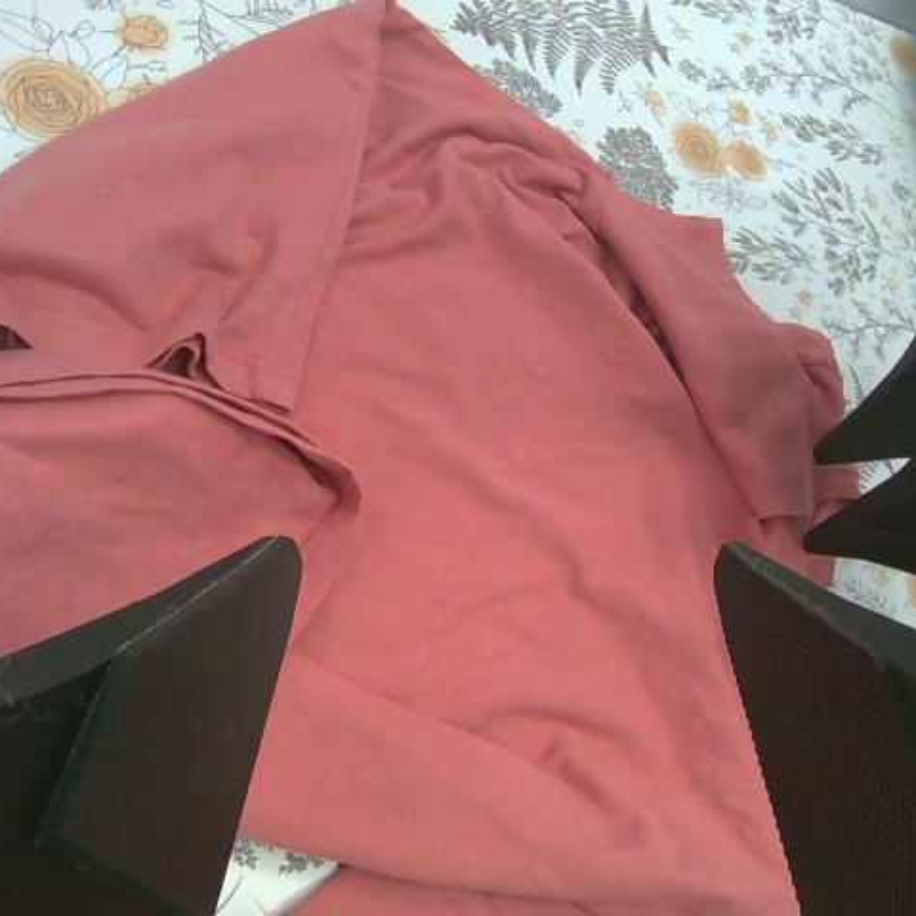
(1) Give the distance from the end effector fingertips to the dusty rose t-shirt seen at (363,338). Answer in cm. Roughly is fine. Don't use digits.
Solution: twenty-two centimetres
